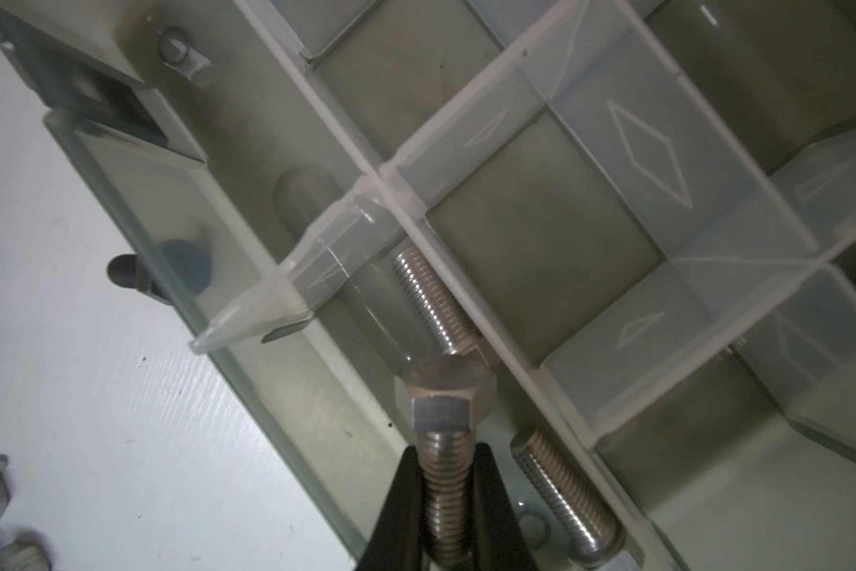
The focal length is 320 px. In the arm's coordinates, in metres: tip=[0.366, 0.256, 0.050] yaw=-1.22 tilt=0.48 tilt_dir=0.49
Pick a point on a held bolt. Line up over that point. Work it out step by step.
Held bolt: at (446, 398)
Going straight down, the gripper lands at: (444, 462)
Gap right in the picture ≈ 0.001 m
Gap up in the picture ≈ 0.024 m
Picture right, in the arm's axes = (cos(yaw), sin(yaw)) = (cos(-1.22), sin(-1.22)) = (0.344, -0.939)
Picture up, in the arm's axes = (-sin(yaw), cos(yaw)) = (0.939, 0.344)
Move = gap right × picture right + gap up × picture up = 0.001 × (0.344, -0.939) + 0.024 × (0.939, 0.344) = (0.023, 0.007) m
Target = tip + move = (0.366, 0.256) + (0.023, 0.007) = (0.389, 0.263) m
Distance to move = √(0.023² + 0.007²) = 0.024 m
Already lined up (within 0.02 m)? 0.024 ≥ 0.02, so no
